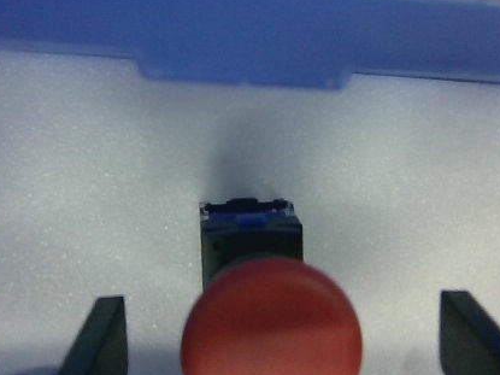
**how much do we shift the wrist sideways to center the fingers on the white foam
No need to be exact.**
76 mm to the left

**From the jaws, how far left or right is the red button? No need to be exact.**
4 mm to the left

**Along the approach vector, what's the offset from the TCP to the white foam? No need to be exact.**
32 mm

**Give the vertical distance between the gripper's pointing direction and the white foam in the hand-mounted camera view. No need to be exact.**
31 mm up

